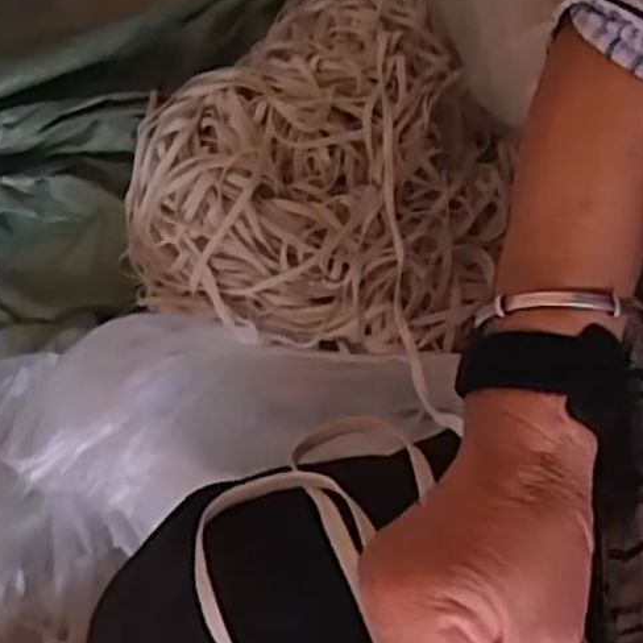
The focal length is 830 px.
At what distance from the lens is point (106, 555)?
2.453 feet

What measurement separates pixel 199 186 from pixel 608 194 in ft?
1.73

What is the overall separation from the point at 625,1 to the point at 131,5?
1.00 m

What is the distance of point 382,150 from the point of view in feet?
2.48

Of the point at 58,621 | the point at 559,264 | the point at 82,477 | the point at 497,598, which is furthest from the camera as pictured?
the point at 58,621

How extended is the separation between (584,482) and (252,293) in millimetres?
521

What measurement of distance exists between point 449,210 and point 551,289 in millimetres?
483

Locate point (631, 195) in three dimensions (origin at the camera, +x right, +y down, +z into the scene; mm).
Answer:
(120, -49, 317)

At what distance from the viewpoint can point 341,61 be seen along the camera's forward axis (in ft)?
2.59

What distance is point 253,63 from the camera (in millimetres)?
865

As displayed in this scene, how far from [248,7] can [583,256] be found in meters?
0.84

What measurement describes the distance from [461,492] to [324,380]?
1.142 feet

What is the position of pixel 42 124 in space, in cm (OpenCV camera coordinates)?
(-32.5, -23.0, 94.3)

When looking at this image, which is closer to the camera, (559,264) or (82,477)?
(559,264)

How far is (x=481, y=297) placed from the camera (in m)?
0.78

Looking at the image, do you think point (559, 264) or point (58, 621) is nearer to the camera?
point (559, 264)

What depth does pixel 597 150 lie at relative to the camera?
317 millimetres

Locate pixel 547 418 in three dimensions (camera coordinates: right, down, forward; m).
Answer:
(0.081, 0.033, 0.306)

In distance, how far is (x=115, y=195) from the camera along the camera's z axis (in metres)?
0.95

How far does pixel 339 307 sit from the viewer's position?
0.79 meters

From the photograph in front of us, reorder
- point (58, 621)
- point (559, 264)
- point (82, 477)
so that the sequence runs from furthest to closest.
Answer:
point (58, 621) → point (82, 477) → point (559, 264)

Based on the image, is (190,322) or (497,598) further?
(190,322)

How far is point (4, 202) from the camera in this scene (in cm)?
94.7
